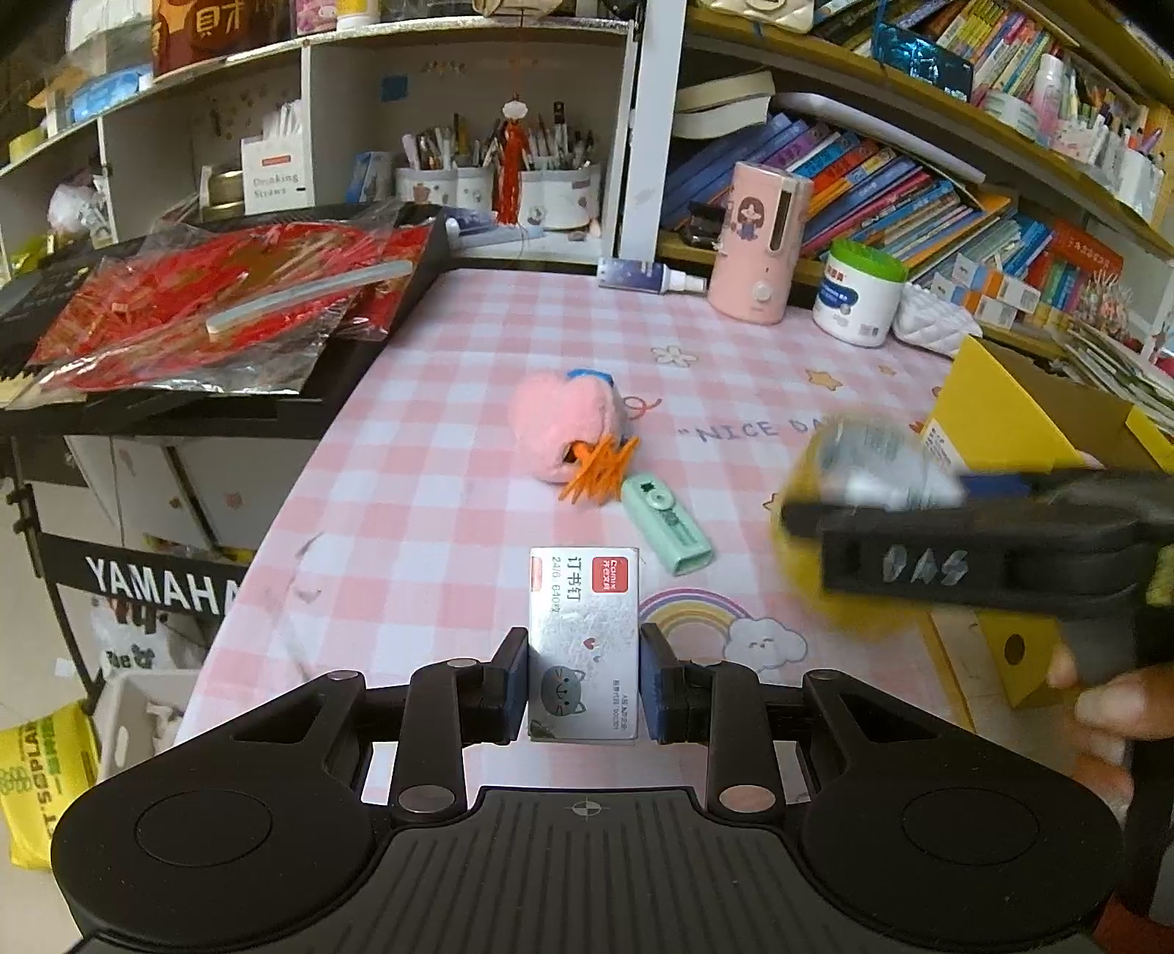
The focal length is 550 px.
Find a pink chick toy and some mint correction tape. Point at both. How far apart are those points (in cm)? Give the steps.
Pink chick toy: at (562, 426), depth ≈ 28.6 cm
Mint correction tape: at (668, 533), depth ≈ 27.9 cm
Offset across the image ≈ 7.8 cm
Depth offset = 28.6 − 27.9 = 0.7 cm
Total distance = √(offset across the image² + depth offset²) = √(7.8² + 0.7²) = 7.8 cm
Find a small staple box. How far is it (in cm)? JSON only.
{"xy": [584, 639], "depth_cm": 13.6}
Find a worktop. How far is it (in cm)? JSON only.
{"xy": [456, 412], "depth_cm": 36.6}
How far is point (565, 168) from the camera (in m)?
0.666
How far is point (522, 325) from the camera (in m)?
0.474
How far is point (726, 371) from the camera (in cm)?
44.8
